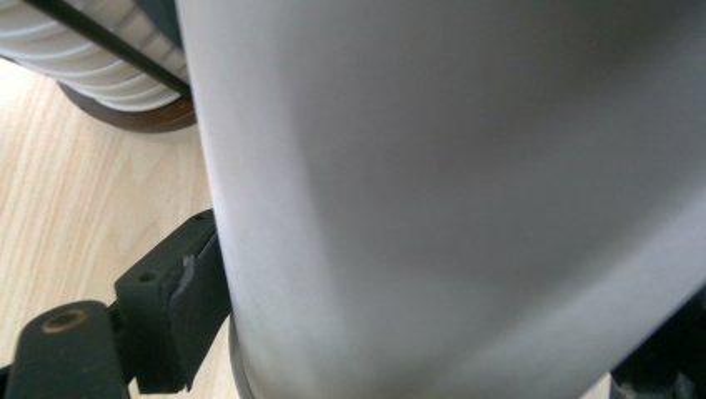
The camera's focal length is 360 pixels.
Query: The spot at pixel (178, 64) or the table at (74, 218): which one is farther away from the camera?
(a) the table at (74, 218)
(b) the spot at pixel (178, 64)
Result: (a) the table at (74, 218)
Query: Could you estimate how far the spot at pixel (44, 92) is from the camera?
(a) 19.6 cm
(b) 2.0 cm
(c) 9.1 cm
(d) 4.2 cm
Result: (a) 19.6 cm
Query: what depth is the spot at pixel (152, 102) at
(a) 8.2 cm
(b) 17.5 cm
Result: (b) 17.5 cm
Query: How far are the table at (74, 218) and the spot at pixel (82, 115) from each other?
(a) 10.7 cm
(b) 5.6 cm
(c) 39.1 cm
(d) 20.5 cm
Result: (b) 5.6 cm
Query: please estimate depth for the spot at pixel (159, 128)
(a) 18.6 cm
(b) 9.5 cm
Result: (a) 18.6 cm
